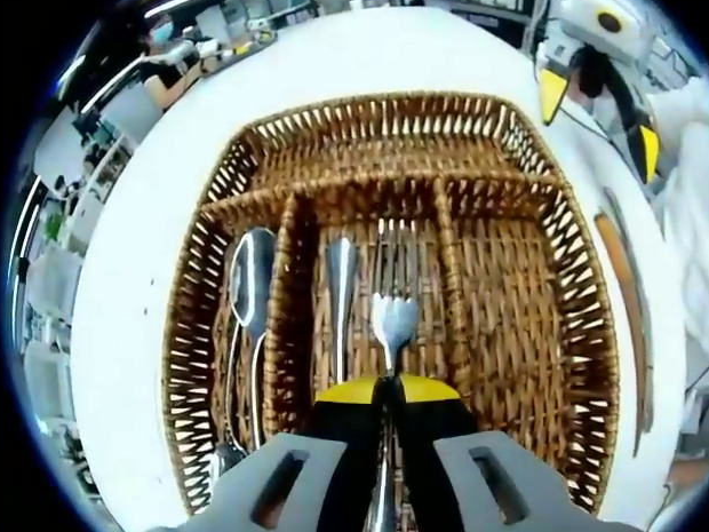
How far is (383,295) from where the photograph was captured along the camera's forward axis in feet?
0.45

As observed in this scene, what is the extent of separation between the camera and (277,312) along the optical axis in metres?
0.11

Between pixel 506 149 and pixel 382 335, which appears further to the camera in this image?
pixel 506 149

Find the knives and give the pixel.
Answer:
(612, 249)

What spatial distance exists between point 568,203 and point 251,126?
0.25 m

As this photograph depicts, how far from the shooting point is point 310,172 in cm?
19.3

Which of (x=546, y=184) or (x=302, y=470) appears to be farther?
(x=546, y=184)

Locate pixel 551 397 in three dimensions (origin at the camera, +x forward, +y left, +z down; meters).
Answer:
(0.091, -0.114, 0.077)

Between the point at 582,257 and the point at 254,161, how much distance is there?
26.4 cm

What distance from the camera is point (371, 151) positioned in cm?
18.9

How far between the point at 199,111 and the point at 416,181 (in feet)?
1.92

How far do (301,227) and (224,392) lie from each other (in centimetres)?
12.3

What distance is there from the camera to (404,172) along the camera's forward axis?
0.391 feet

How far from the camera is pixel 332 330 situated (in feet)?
0.44

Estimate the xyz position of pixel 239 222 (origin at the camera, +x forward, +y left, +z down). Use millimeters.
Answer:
(157, 82, -31)

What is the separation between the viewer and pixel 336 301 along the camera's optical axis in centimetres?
14.0

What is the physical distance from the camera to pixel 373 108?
0.17 metres

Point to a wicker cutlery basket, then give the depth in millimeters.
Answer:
(363, 112), 173 millimeters

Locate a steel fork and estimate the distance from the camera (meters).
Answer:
(393, 318), 0.127 meters

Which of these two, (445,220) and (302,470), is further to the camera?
(445,220)
